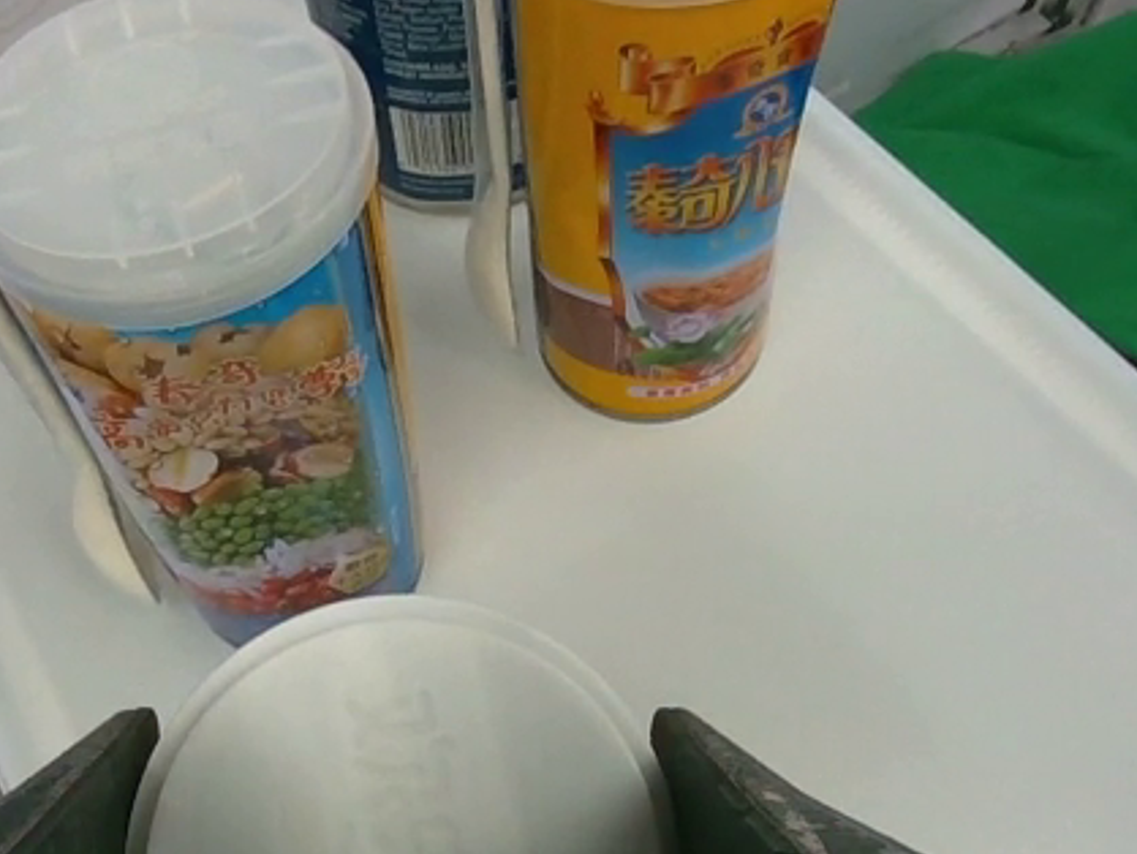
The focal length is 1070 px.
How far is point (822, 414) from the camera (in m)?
0.288
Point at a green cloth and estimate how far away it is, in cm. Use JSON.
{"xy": [1111, 153], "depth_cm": 63.1}
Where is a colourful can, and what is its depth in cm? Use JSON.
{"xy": [164, 172], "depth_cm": 15.5}
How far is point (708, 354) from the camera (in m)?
0.267
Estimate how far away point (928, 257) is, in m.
0.299
